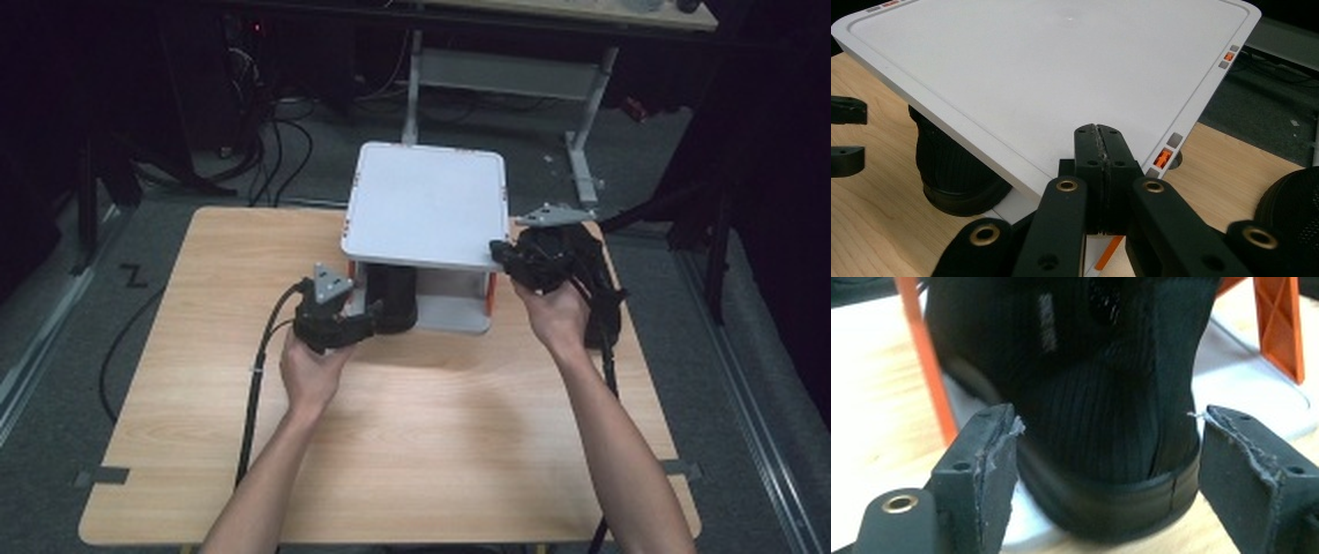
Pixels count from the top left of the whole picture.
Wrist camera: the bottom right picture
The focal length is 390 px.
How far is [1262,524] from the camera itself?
0.08m

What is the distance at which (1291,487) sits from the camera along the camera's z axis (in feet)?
0.23

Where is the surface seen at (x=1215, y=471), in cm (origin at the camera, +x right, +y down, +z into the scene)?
(3.5, 1.4, 9.7)

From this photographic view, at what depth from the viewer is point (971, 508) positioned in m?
0.07

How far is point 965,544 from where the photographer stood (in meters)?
0.07

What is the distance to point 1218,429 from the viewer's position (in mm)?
94

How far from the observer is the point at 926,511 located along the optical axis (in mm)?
64

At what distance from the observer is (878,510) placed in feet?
0.21

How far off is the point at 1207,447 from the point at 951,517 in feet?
0.22

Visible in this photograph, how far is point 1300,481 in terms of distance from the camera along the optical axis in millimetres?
71

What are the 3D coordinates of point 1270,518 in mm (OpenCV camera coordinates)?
(38, 20, 75)
